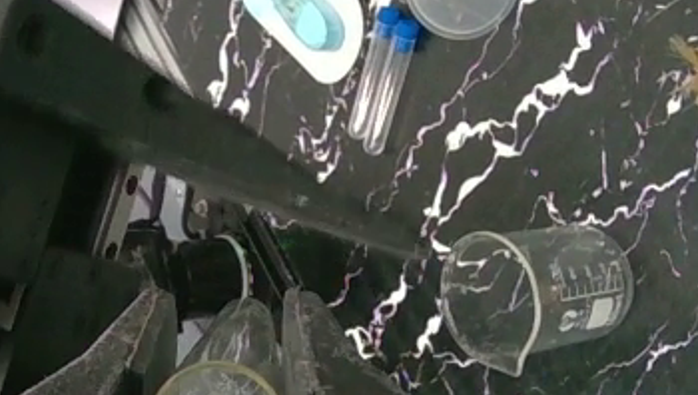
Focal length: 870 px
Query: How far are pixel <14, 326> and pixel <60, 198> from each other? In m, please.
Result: 0.034 metres
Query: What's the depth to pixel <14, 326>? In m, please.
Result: 0.194 metres
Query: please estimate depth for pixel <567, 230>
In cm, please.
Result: 41.1 centimetres
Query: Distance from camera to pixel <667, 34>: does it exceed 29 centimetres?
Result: yes
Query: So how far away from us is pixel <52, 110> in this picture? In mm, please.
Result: 172 millimetres
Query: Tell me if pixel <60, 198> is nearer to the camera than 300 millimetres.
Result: yes
